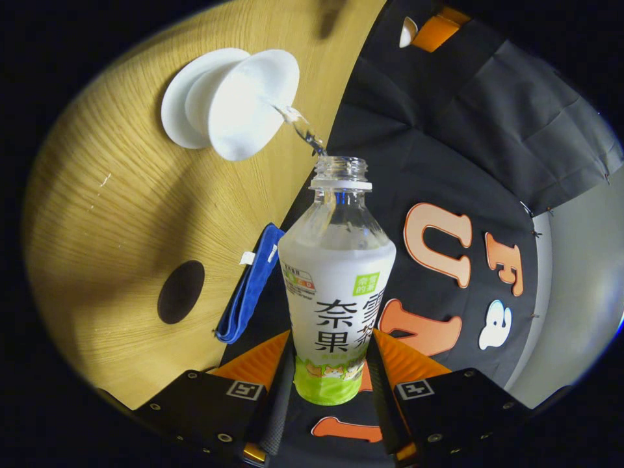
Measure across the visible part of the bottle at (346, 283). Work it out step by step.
True size ≈ 4.6 cm
Endpoints: (281, 266), (383, 293)
Apparent size = √((383 - 281)² + (293 - 266)²) = 106 px
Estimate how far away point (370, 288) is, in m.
0.083
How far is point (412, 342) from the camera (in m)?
0.508
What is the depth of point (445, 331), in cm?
53.6
